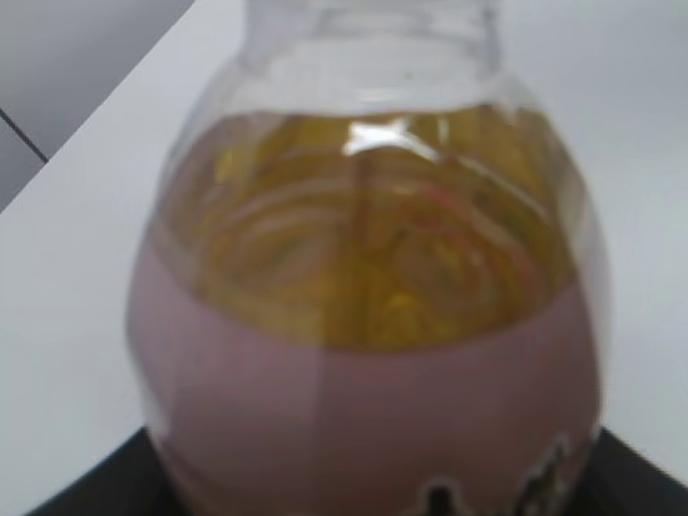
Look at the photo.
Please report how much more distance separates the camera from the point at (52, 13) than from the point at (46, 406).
about 20 centimeters

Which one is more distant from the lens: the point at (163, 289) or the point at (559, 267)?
the point at (163, 289)

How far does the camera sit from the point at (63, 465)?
about 30 centimeters

